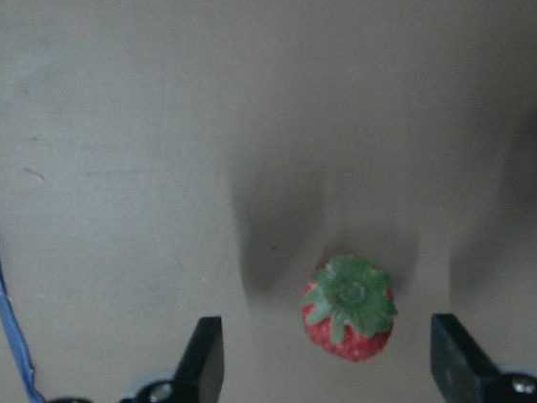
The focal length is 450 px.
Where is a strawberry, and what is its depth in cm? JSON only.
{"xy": [349, 307], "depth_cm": 13.9}
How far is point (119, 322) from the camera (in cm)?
16.6
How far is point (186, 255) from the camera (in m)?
0.16
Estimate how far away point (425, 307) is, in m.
0.17
